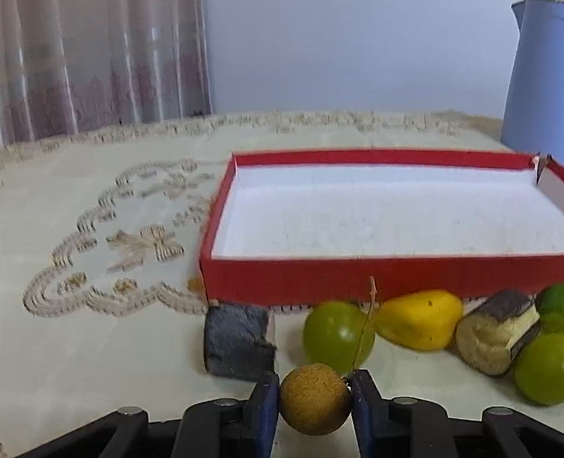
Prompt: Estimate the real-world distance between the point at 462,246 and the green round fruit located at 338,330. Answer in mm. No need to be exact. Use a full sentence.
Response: The estimated distance from the green round fruit located at 338,330 to the point at 462,246 is 159 mm.

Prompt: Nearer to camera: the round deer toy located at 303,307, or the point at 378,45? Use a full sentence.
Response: I can't see the round deer toy here.

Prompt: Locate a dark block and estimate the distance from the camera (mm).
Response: 238,345, 188 mm

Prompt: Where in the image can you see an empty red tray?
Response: 423,272

